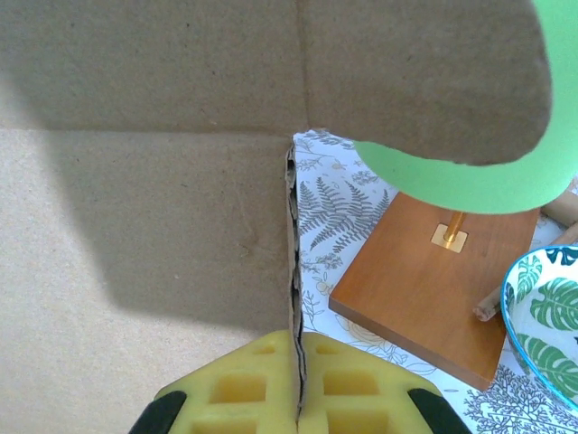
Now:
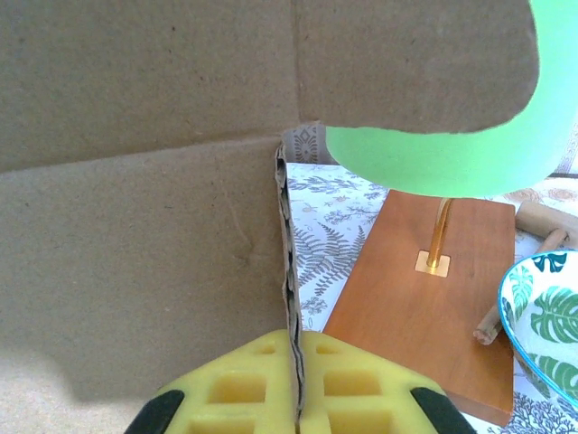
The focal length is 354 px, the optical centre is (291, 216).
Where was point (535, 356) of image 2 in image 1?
[526, 337]
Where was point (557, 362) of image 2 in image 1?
[546, 345]
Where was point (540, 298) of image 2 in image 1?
[545, 287]
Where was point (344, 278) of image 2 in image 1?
[362, 239]
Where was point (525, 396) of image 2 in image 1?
[508, 369]
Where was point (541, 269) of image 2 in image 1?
[552, 261]
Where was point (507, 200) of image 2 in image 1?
hidden
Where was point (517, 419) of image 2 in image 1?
[496, 386]
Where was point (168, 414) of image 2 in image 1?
on the gripper
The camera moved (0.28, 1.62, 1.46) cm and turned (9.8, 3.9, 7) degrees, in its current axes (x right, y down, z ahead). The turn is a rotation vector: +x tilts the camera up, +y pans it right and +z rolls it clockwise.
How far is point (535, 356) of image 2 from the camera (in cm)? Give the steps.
In image 1: (526, 337)
Lens distortion: small
Without the rotation = (526, 337) rotated by (-9.8, -3.9, -7) degrees = (524, 372)
Shift in y = 372 - 356 = 16 px
Pixels from centre = 372 - 216 = 156 px
Depth = (focal length * move down - pixels from centre * move ahead) / shift = (354 * 1.62 - 156 * 1.46) / 16 = (573.48 - 227.76) / 16 = 345.72 / 16 = 21.6 cm
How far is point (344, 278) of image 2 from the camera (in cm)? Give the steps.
In image 1: (362, 239)
Lens distortion: small
Without the rotation = (362, 239) rotated by (-9.8, -3.9, -7) degrees = (345, 293)
Shift in y = 293 - 278 = 15 px
Pixels from centre = 293 - 216 = 77 px
Depth = (focal length * move down - pixels from centre * move ahead) / shift = (354 * 1.62 - 77 * 1.46) / 15 = (573.48 - 112.42) / 15 = 461.06 / 15 = 30.7 cm
